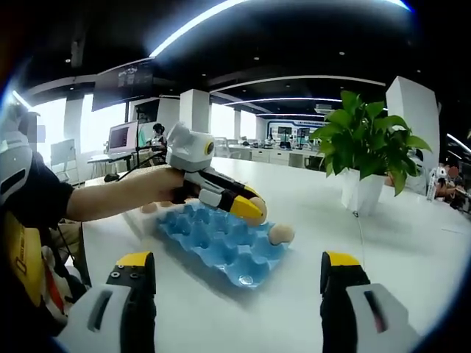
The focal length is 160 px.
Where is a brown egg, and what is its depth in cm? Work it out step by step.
Location: (282, 233)
Edge pixels: (268, 234), (294, 234)
Size in pixels = 294 - 268 = 26 px
True size ≈ 4.0 cm
Distance = focal length * true size / size in pixels = 160 * 4.0 / 26 = 24.6 cm
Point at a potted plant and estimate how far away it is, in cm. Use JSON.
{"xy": [369, 143], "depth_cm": 28.0}
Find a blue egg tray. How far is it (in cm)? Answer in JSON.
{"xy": [231, 246], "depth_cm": 21.5}
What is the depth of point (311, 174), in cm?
84.2
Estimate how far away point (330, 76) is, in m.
2.492
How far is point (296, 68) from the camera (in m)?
2.557
